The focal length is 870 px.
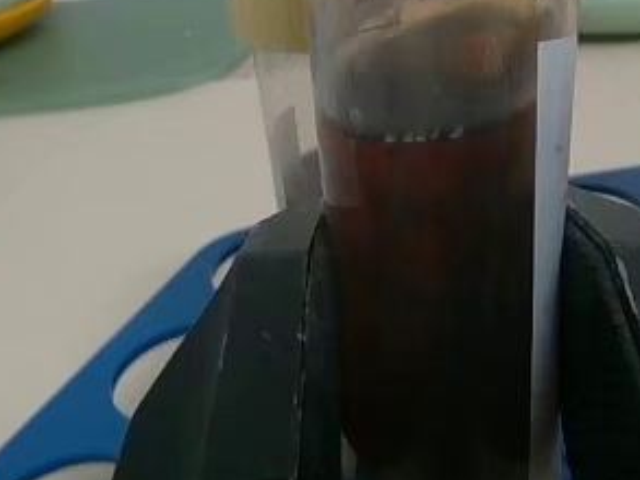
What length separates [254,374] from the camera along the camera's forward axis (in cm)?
6.6

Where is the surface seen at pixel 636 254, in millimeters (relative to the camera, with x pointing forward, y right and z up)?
(75, 27, -1)

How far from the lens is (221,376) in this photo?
0.067 m

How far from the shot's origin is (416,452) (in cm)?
8.5

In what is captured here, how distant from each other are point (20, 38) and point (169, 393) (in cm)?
50.8

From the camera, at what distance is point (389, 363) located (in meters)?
0.083

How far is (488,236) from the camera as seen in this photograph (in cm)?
7.7

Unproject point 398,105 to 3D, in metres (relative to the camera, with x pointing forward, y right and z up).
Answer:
(0.074, 0.007, 0.012)

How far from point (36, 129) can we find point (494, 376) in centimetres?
34.9

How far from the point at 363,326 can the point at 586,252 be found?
0.072ft

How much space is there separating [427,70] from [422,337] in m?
0.025

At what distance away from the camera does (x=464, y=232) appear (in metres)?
0.076

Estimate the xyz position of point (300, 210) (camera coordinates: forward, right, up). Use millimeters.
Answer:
(89, -2, 3)

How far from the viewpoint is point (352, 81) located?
3.00 inches

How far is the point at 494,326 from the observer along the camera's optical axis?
0.261 ft

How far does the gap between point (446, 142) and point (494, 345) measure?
2.0cm

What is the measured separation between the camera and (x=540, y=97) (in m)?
0.074
